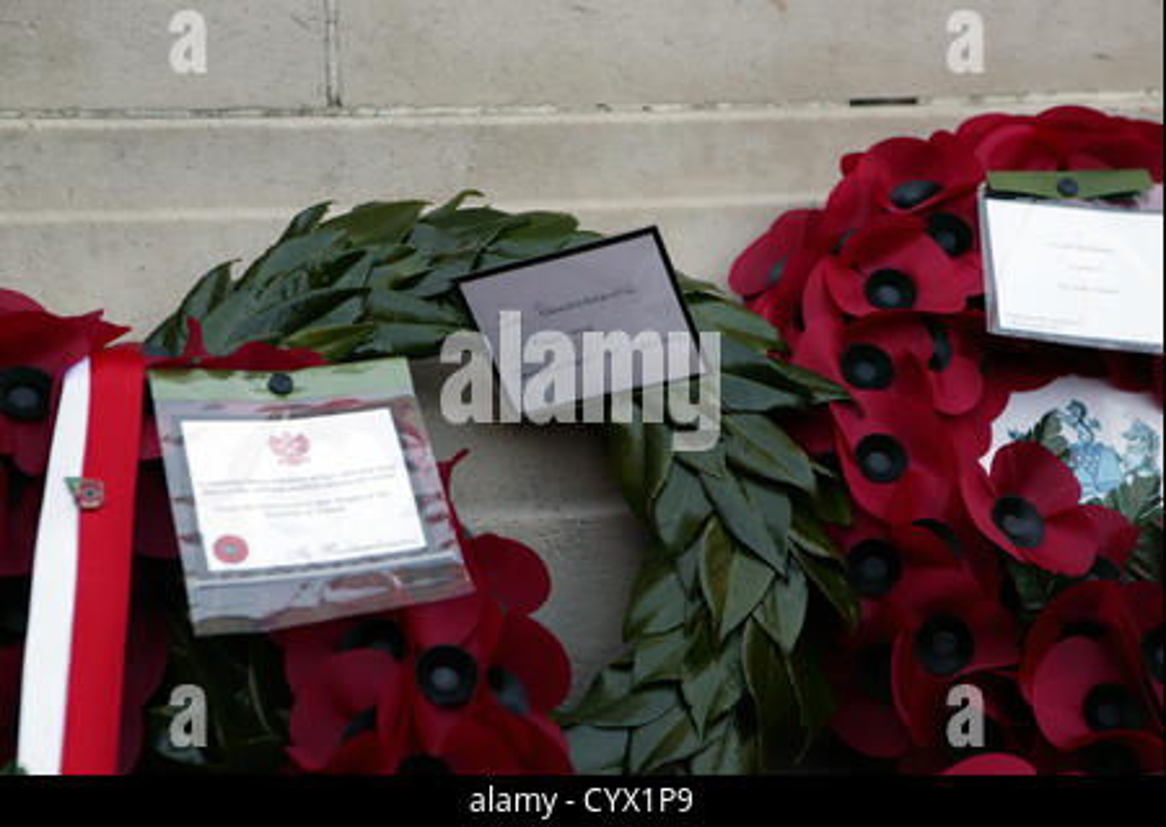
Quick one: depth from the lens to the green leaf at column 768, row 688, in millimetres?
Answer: The range from the camera to the green leaf at column 768, row 688 is 1225 millimetres.
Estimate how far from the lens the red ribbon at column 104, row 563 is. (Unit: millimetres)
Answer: The camera sees the red ribbon at column 104, row 563 at a depth of 1096 millimetres.
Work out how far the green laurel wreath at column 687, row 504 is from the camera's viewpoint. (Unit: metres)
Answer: The green laurel wreath at column 687, row 504 lies at roughly 1.263 metres from the camera.
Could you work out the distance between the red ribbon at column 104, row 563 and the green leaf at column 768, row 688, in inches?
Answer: The real-world distance between the red ribbon at column 104, row 563 and the green leaf at column 768, row 688 is approximately 14.0 inches.
